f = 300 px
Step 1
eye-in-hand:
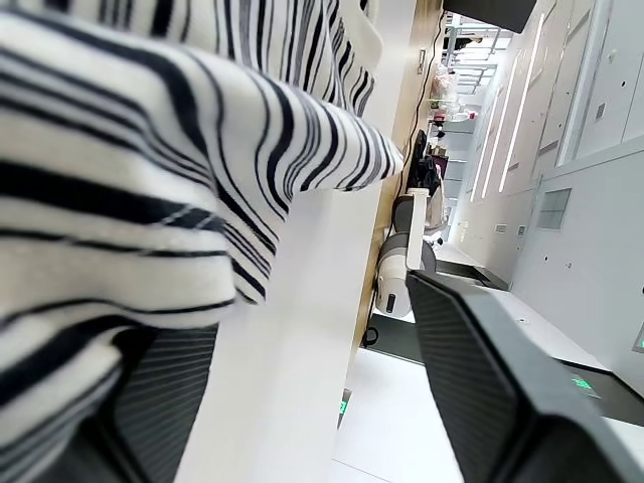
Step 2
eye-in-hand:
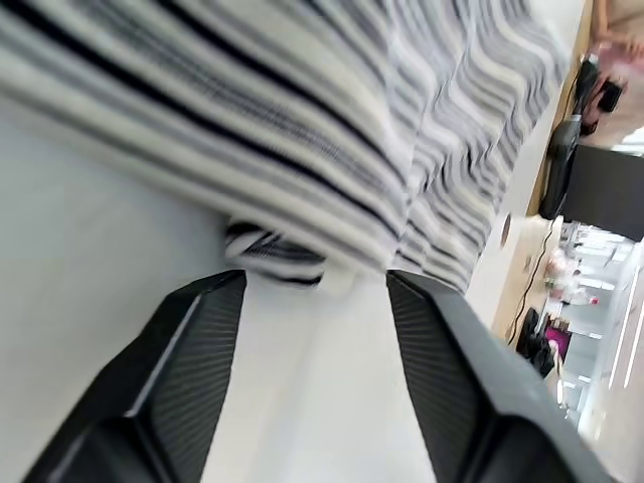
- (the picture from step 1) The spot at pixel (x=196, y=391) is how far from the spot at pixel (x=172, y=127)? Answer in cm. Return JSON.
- {"answer_cm": 7}
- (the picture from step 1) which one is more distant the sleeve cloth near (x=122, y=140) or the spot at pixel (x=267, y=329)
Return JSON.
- {"answer": "spot at pixel (x=267, y=329)"}
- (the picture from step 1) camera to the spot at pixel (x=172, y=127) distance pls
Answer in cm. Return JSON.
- {"answer_cm": 7}
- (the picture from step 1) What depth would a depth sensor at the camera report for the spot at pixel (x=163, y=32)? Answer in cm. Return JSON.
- {"answer_cm": 6}
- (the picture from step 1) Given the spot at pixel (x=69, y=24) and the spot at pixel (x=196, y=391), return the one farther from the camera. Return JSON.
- {"answer": "spot at pixel (x=196, y=391)"}
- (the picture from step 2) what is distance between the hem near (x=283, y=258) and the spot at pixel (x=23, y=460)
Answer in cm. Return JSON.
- {"answer_cm": 8}
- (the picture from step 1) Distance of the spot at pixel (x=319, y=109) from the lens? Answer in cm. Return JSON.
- {"answer_cm": 10}
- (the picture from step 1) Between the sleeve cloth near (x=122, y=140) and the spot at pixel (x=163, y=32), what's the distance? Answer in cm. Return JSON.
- {"answer_cm": 3}
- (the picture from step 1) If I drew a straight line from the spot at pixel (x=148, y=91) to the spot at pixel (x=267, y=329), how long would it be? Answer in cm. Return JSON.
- {"answer_cm": 11}
